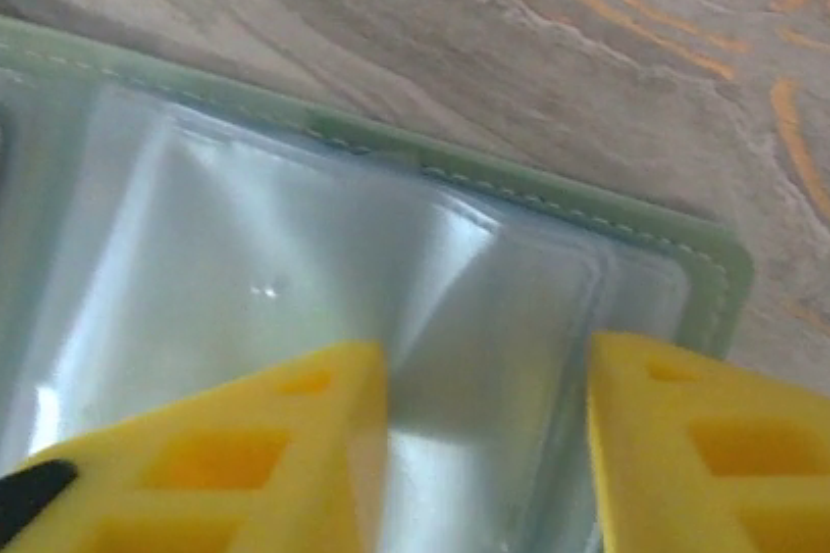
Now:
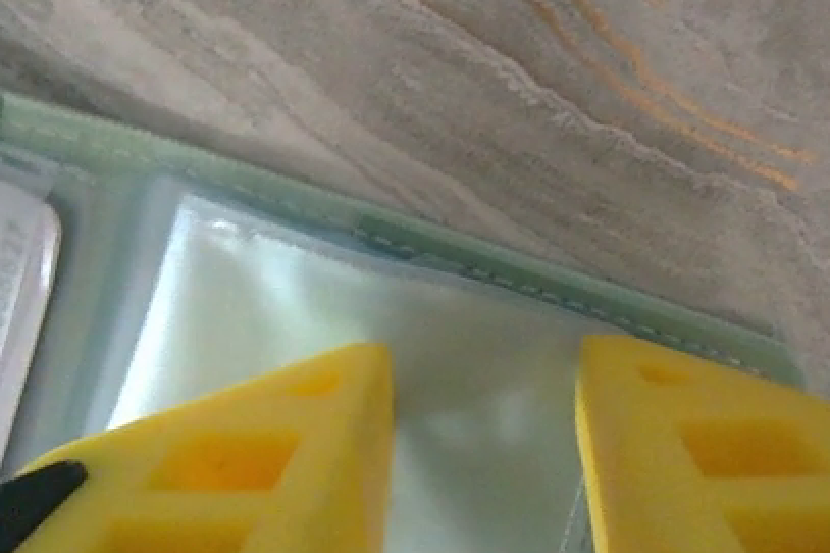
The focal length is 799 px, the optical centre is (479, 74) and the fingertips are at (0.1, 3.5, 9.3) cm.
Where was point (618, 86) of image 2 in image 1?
out of view
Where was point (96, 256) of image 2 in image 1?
[39, 165]
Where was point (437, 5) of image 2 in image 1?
out of view
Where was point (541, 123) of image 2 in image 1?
[491, 20]
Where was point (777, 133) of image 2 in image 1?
[714, 24]
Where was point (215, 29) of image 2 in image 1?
out of view
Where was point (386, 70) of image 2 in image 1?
out of view
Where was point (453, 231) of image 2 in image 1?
[409, 132]
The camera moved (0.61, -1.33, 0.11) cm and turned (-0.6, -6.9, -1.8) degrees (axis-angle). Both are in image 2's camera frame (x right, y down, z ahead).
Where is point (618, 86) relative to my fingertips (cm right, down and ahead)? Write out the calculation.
Match in image 1: out of view, so can't triangulate
Depth ≈ 9.5 cm
Right of the camera = (x - centre x) × depth / focal length = (618 - 479) × 9.5 / 799 = 1.7 cm
Down from the camera = (y - centre y) × depth / focal length = (86 - 74) × 9.5 / 799 = 0.1 cm
From the fingertips = (right, down, depth) - fingertips = (1.7, 0.1, 9.5) - (0.1, 3.5, 9.3) = (1.6, -3.4, 0.2) cm
If I closed now, would that point be between the fingertips? no
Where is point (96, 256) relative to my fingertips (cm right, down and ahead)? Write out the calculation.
Match in image 1: (39, 165)
Lens distortion: small
Without the rotation = (39, 165) rotated by (0.6, 6.9, 1.8) degrees = (155, 140)
Shift in y = 140 - 256 = -116 px
Pixels from centre = 140 - 74 = 66 px
Depth = (focal length × move down - pixels from centre × move ahead) / shift = (799 × (-1.33) - 66 × 0.11) / (-116) = (-1062.67 - 7.26) / (-116) = -1069.93 / (-116) = 9.2 cm
Right of the camera = (x - centre x) × depth / focal length = (96 - 479) × 9.2 / 799 = -4.4 cm
Down from the camera = (y - centre y) × depth / focal length = (256 - 74) × 9.2 / 799 = 2.1 cm
From the fingertips = (right, down, depth) - fingertips = (-4.4, 2.1, 9.2) - (0.1, 3.5, 9.3) = (-4.5, -1.4, -0.1) cm
If I closed now, would that point be between the fingertips? maybe
